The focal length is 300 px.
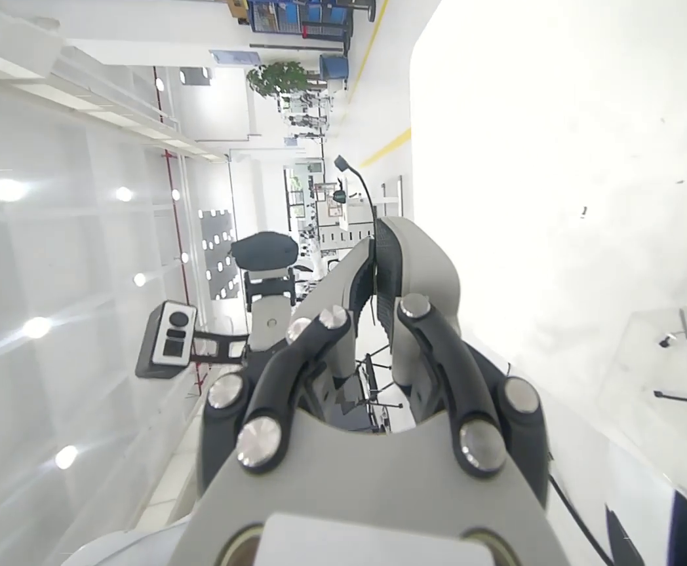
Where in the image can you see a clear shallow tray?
(650, 331)

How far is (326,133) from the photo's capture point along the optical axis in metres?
6.036

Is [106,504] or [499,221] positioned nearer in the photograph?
[499,221]

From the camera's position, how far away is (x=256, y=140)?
6.431 m

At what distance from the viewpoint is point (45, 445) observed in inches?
180.39

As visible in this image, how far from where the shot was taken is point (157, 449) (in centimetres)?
624.9

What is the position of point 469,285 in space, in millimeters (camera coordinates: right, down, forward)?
(218, 2, 489)

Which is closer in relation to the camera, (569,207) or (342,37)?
(569,207)

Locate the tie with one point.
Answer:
[342,163]

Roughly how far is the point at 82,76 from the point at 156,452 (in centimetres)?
644.3

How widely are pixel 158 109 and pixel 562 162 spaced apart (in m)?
7.915

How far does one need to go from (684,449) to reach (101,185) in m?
7.095

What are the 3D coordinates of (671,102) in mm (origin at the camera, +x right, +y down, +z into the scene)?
(231, -126, 164)

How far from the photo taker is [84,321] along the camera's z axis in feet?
16.811

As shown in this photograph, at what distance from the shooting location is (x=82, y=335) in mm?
5088

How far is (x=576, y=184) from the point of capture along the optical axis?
24.9 centimetres

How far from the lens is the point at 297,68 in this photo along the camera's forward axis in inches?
172.54

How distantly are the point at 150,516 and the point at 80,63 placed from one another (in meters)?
7.176
